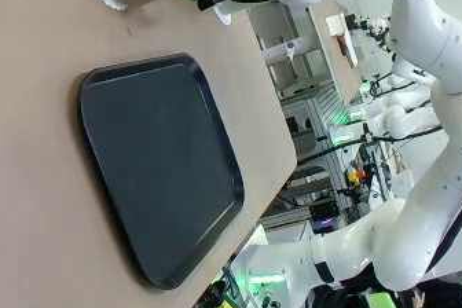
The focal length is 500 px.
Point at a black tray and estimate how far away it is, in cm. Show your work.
Location: (162, 157)
Endpoints: (128, 65), (200, 258)
Span in the image = sqrt((200 - 128)**2 + (258 - 65)**2) = 206 px
True span ~ 26.4 cm
Distance from the camera = focal length * true span / span in the image = 500 * 26.4 / 206 = 64.1 cm
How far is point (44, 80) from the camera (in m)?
0.470
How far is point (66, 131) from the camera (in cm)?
48.1
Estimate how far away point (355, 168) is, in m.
2.594
